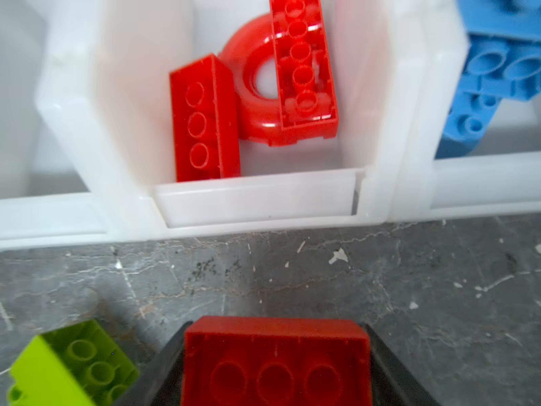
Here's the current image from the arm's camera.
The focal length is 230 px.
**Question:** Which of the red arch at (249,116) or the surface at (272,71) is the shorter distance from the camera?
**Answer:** the red arch at (249,116)

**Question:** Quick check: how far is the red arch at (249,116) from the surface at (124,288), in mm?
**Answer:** about 127mm

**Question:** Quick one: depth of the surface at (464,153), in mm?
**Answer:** about 119mm

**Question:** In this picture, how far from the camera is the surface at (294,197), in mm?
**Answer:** about 102mm

